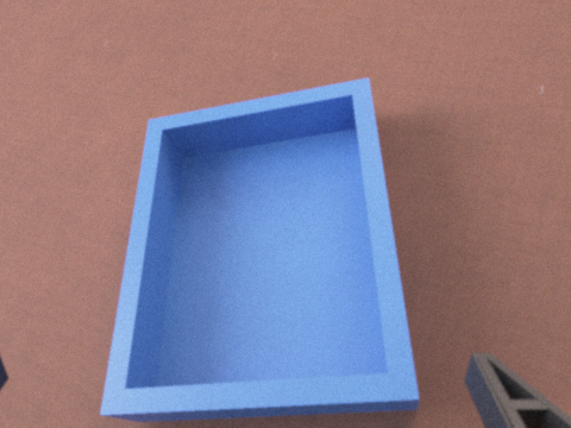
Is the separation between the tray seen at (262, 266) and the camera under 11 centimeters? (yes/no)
No.
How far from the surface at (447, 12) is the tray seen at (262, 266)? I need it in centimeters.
16.1 centimeters.
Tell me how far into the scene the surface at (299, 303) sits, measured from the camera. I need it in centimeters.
17.3 centimeters.
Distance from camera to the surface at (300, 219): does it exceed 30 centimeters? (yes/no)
No.
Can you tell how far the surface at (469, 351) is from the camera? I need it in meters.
0.155 meters.
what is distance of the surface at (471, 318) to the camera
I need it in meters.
0.160 meters.
